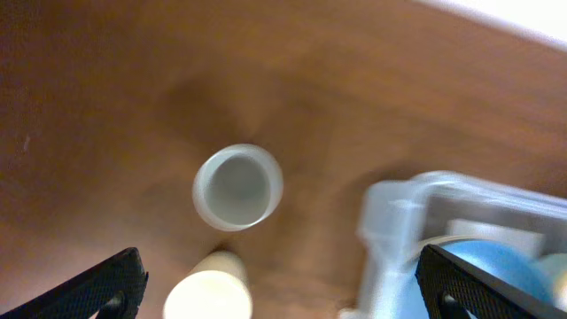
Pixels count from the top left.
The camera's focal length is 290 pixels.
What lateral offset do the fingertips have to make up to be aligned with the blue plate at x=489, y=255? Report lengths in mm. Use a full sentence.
For the fingers to line up with the blue plate at x=489, y=255, the hand should shift 236 mm to the right.
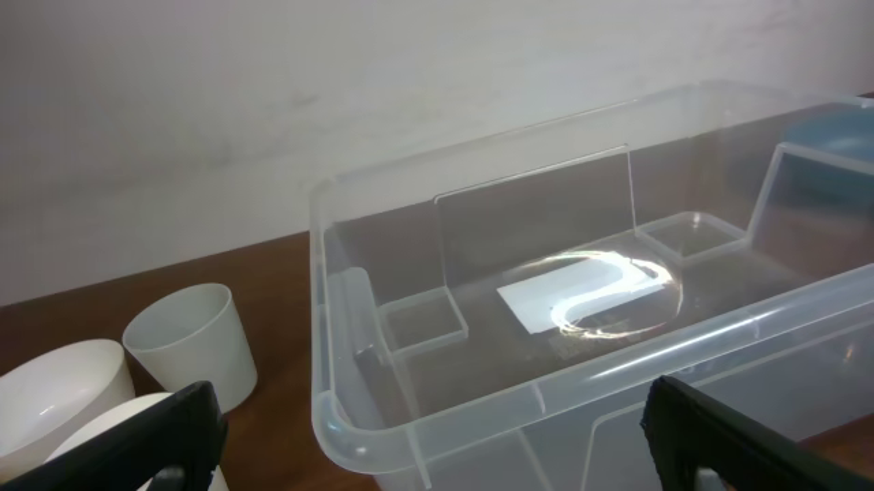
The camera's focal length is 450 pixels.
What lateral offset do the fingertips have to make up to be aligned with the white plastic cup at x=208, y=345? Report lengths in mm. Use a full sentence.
For the fingers to line up with the white plastic cup at x=208, y=345, the hand should shift 160 mm to the left.
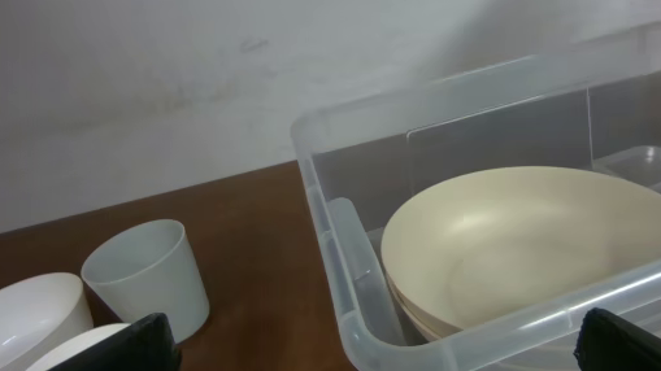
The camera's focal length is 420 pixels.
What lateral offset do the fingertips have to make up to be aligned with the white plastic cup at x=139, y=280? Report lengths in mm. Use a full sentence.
For the fingers to line up with the white plastic cup at x=139, y=280, the hand should shift 170 mm to the left.
